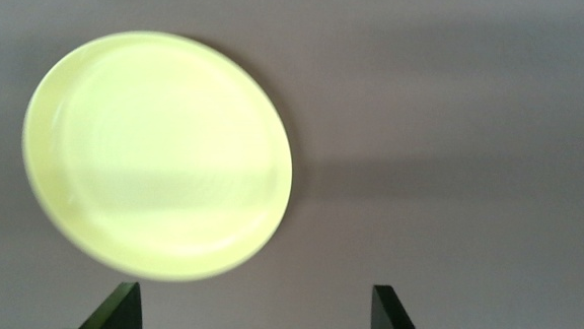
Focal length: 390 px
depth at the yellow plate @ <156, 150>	28 centimetres
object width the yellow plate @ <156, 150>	19 centimetres
